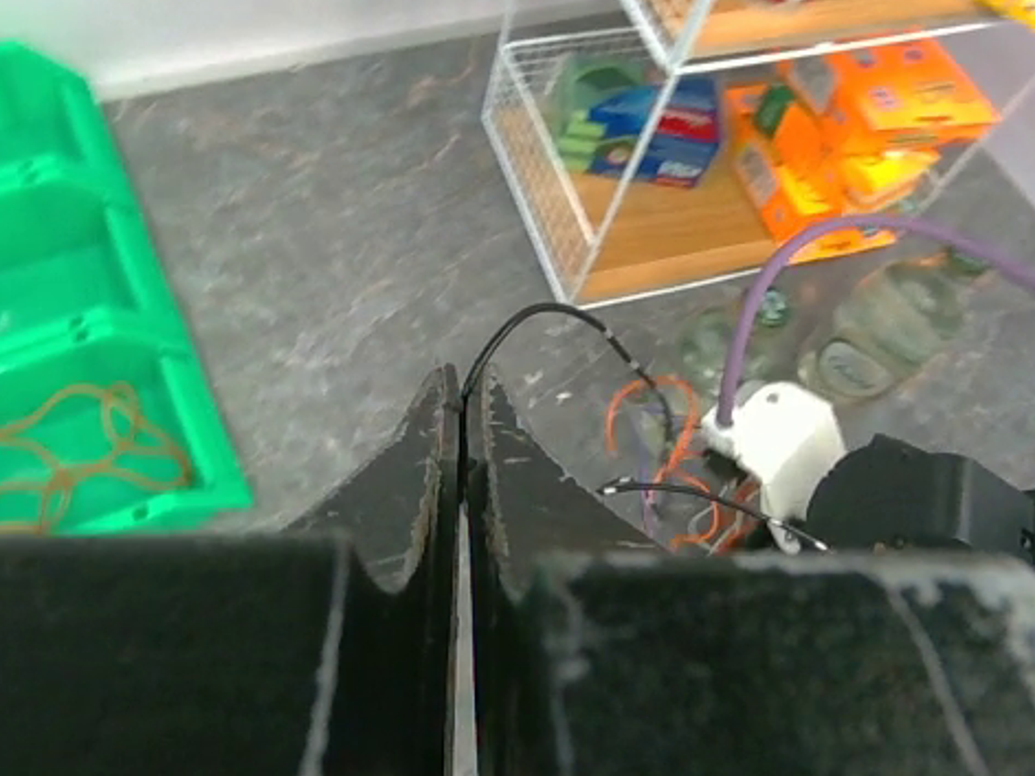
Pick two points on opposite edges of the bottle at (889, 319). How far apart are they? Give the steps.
Physical size ≈ 6.3 cm
Endpoints: (856, 286), (929, 359)
Apparent size = √((929 - 856)² + (359 - 286)²) = 103 px
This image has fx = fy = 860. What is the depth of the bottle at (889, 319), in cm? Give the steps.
Depth = focal length · physical size / apparent size = 860 · 6.3 / 103 = 52.6 cm
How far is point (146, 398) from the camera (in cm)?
54.4
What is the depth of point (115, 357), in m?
0.51
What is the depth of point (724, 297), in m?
0.67
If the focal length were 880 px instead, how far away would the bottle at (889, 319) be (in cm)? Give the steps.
Depth = focal length · physical size / apparent size = 880 · 6.3 / 103 = 53.8 cm
